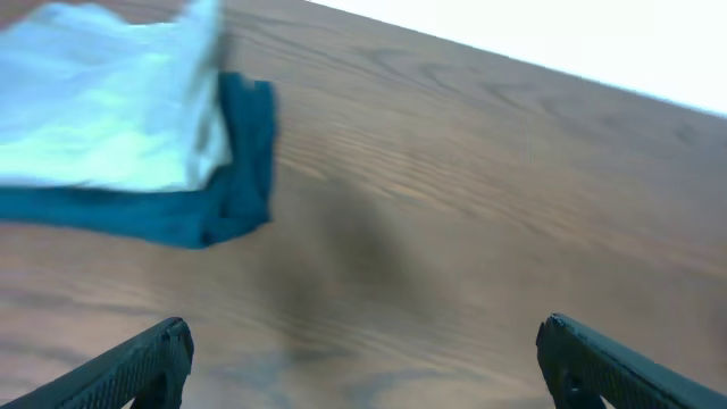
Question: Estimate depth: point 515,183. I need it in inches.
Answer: From the viewpoint of this photo, point 515,183 is 19.0 inches away.

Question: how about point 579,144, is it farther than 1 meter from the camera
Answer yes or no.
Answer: No.

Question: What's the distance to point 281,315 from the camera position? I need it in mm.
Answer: Point 281,315 is at a depth of 348 millimeters.

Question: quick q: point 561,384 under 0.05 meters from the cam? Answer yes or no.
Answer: No.

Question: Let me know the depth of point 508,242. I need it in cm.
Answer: From where the picture was taken, point 508,242 is about 43.3 centimeters away.

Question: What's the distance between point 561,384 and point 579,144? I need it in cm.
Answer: The vector from point 561,384 to point 579,144 has a length of 54.9 centimeters.

